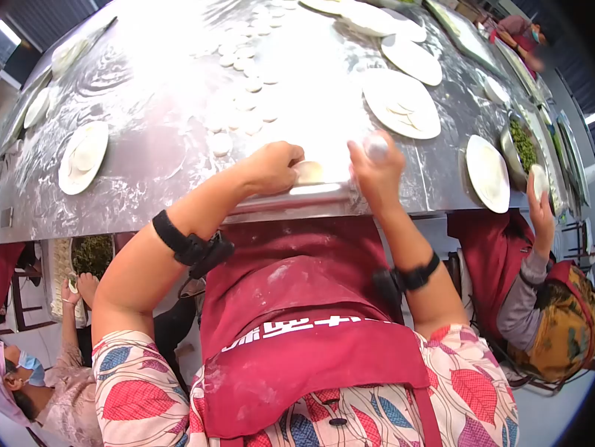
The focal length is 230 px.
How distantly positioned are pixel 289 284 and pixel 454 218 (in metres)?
0.592

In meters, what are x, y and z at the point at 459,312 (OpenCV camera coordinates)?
(0.265, 0.139, 0.276)

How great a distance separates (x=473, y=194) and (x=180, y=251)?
1.858ft

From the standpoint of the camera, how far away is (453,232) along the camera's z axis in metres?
0.616

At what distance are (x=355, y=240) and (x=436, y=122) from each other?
32.1 cm

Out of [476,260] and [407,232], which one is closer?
[407,232]

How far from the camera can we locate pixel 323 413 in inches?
5.60

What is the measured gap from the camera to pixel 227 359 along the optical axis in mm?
218

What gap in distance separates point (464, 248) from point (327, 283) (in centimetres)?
50.6

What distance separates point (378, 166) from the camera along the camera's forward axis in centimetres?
27.7

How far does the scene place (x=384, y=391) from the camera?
0.169 meters

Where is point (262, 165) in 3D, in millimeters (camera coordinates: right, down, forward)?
(-39, -66, 253)

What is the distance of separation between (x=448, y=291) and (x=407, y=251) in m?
0.102

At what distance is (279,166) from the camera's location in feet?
0.888

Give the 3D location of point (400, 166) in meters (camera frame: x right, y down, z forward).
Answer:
(0.137, -0.075, 0.274)

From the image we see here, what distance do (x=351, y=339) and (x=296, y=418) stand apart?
0.340ft

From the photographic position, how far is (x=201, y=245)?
0.237 meters

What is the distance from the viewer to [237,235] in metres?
0.415

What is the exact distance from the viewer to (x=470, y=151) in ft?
1.322
